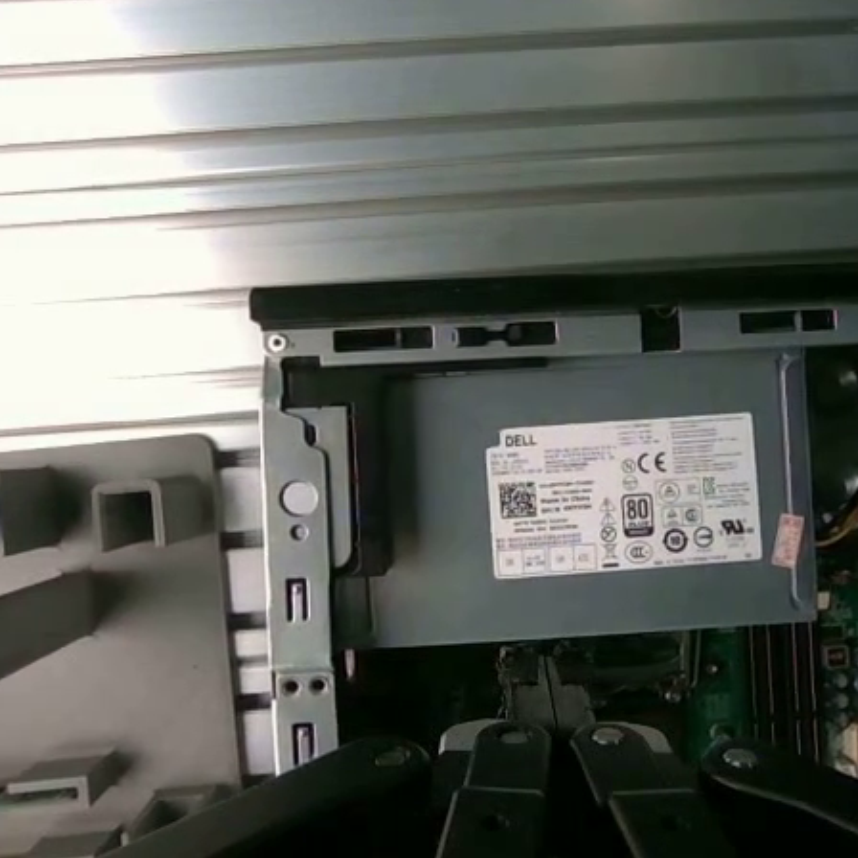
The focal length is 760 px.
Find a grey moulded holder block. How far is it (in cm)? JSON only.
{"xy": [165, 512], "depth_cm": 32.8}
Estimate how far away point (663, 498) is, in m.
0.216
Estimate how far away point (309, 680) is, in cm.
19.7
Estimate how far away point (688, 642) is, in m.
0.341
